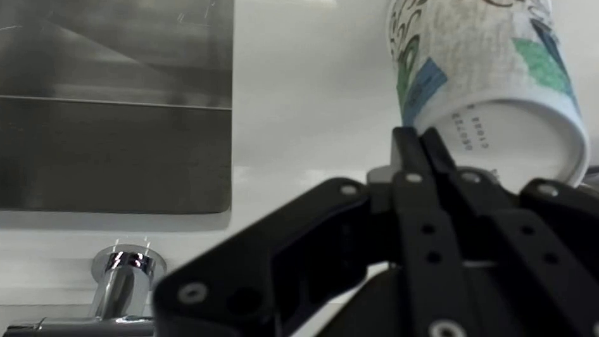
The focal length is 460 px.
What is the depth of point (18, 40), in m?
0.44
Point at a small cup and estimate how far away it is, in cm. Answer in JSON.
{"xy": [484, 87], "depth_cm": 15.2}
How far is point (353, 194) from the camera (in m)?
0.12
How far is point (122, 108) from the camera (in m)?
0.48
